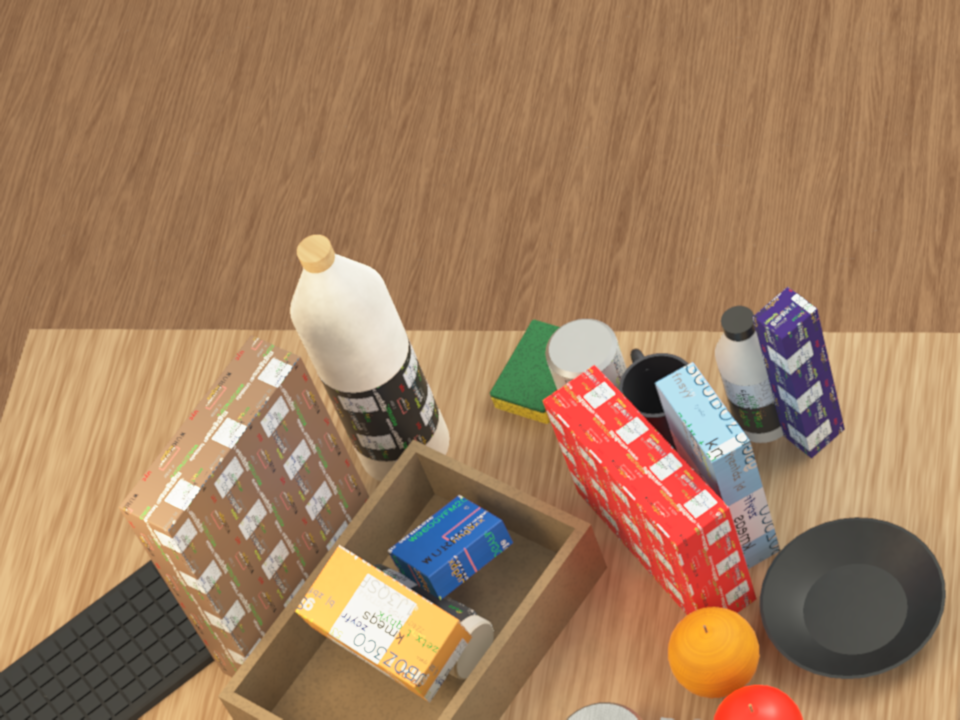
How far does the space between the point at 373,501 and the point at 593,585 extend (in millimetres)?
213

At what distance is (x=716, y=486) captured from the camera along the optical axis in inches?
93.37

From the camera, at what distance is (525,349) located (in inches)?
103.92

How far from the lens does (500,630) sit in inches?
98.12

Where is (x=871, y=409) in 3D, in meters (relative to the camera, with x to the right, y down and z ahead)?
(0.358, 0.045, 2.539)

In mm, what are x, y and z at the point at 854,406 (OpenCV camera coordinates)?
(343, 43, 2546)

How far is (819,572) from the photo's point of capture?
96.33 inches

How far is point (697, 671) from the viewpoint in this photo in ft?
7.733

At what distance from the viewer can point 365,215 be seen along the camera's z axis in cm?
385.9

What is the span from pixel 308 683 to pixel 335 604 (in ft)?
0.504

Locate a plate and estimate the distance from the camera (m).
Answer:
(852, 598), 2.426 m

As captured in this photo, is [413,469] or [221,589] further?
[413,469]

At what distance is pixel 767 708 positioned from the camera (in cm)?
230.9

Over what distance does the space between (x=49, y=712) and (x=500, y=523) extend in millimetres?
455

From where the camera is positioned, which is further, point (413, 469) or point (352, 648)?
point (413, 469)

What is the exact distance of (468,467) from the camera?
8.249 ft

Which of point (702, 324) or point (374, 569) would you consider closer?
point (374, 569)

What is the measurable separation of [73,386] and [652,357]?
2.050 ft
